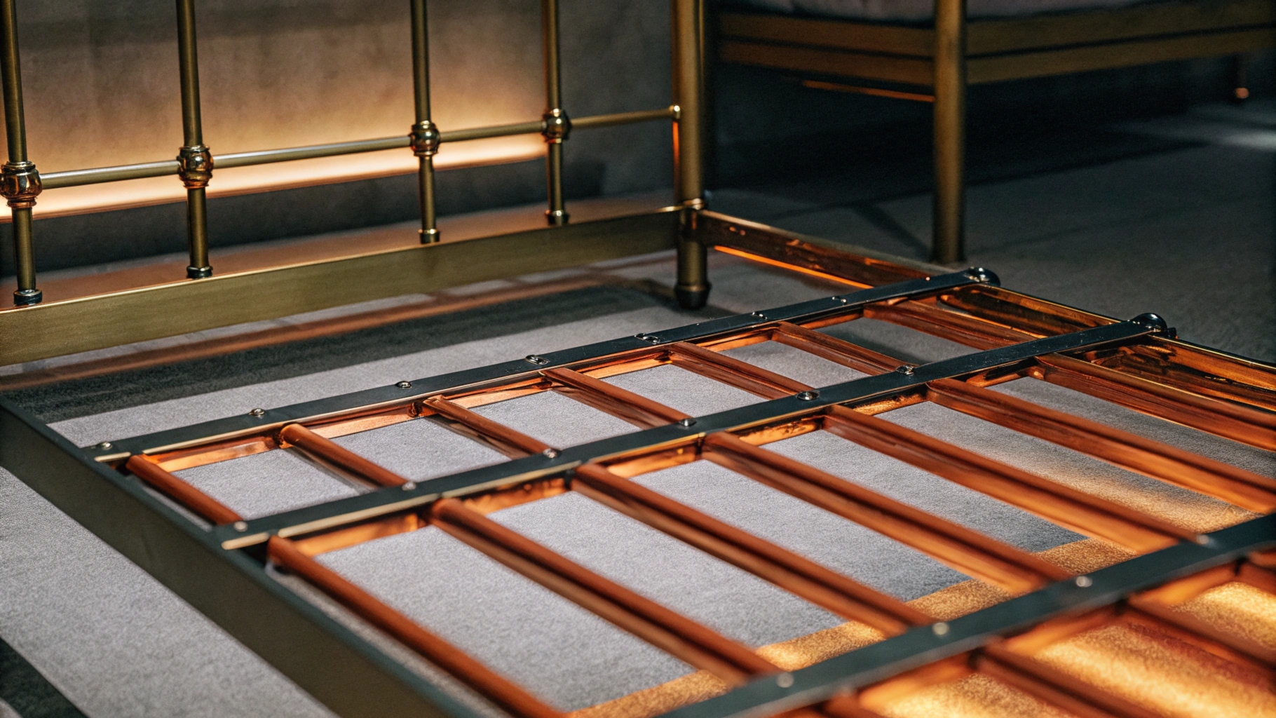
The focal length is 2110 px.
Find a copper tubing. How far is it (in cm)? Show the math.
Pixel: (888, 518)
Edge pixels: (704, 442), (1067, 577)
Size in pixels = √((1067 − 704)² + (577 − 442)²) = 387 px
Actual size ≈ 40.1 cm
Distance = focal length × actual size ÷ size in pixels = 2110 × 40.1 ÷ 387 = 218.6 cm
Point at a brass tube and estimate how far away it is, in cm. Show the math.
Pixel: (337, 148)
Edge pixels: (41, 179), (669, 112)
Size in pixels = √((669 − 41)² + (179 − 112)²) = 632 px
Actual size ≈ 92.3 cm
Distance = focal length × actual size ÷ size in pixels = 2110 × 92.3 ÷ 632 = 308.2 cm
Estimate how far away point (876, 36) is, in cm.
394.9
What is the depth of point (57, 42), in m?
3.613
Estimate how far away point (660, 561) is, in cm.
256.1
